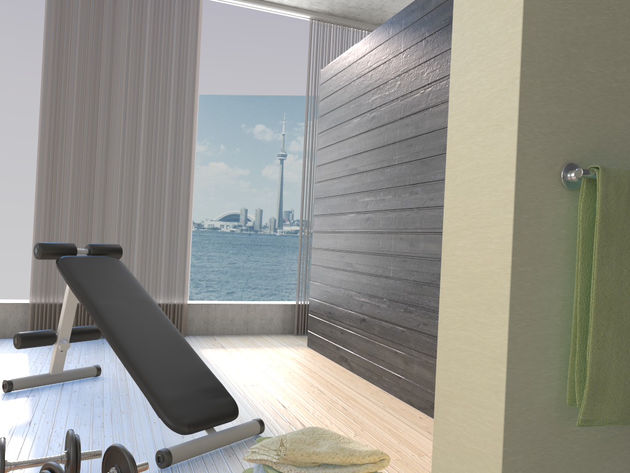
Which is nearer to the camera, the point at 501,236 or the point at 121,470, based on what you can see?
the point at 501,236

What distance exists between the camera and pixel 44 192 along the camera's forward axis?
397cm

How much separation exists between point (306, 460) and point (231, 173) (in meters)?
33.8

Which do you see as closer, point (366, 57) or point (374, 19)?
point (366, 57)

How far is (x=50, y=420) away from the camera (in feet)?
7.63

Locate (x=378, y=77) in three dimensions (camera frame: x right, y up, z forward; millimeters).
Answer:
(383, 961, 3311)

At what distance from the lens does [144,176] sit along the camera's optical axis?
13.8 feet

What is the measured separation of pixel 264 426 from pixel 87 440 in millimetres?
692

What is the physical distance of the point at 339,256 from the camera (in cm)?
371

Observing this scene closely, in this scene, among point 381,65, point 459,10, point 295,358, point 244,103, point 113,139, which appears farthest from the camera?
point 244,103

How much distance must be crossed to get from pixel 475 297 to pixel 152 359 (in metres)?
1.64

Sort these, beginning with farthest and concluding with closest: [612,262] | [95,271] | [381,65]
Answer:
[381,65] → [95,271] → [612,262]

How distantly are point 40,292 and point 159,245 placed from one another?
0.90 metres

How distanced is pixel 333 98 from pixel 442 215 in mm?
1677

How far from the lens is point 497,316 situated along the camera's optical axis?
0.92 metres

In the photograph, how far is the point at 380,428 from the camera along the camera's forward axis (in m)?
2.43

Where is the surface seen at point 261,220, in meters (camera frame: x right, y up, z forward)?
(-3.39, 0.99, 34.32)

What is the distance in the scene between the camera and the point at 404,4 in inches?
174

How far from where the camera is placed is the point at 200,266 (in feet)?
114

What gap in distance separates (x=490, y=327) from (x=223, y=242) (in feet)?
112

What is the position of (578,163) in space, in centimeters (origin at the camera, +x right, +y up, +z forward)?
(46, 13, 95)

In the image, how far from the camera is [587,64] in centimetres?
95

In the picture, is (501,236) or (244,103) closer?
(501,236)
